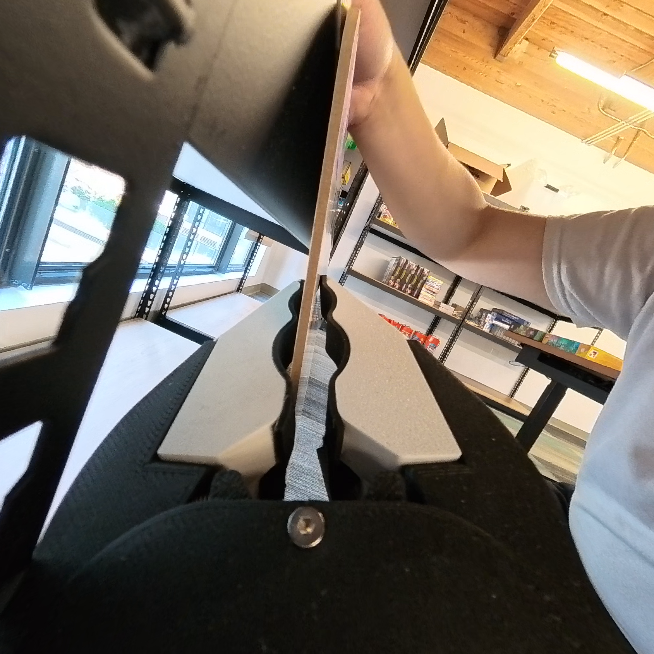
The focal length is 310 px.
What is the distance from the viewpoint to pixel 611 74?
2.015 meters

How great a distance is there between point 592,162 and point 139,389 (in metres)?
4.555

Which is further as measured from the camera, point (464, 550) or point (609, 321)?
point (609, 321)

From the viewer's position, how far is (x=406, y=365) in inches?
3.46

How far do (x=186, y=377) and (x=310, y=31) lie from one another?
8.6 cm

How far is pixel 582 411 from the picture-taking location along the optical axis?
3.900 meters

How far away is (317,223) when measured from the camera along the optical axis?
93 millimetres

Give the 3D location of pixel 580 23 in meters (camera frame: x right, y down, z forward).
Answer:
(2.246, -2.724, 2.691)

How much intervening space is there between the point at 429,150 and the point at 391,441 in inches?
11.29

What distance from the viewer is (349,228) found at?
136.02 inches

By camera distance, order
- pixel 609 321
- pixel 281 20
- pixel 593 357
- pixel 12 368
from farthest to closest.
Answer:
pixel 593 357 → pixel 609 321 → pixel 281 20 → pixel 12 368

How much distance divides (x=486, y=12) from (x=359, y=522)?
177.93 inches

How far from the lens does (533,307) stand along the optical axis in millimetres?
3429

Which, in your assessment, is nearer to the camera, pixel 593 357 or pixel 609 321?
pixel 609 321

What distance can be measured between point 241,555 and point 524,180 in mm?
3726

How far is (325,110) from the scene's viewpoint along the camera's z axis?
0.327 feet

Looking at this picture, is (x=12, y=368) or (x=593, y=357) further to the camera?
(x=593, y=357)

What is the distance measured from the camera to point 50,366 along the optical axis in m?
0.033

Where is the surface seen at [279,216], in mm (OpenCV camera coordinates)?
(-17, -39, 106)

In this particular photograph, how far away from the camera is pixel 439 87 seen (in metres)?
3.158

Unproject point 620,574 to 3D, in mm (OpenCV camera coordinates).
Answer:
(261, 218, 305)

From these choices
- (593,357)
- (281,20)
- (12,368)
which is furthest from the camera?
(593,357)

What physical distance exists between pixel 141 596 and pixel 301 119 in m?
0.102
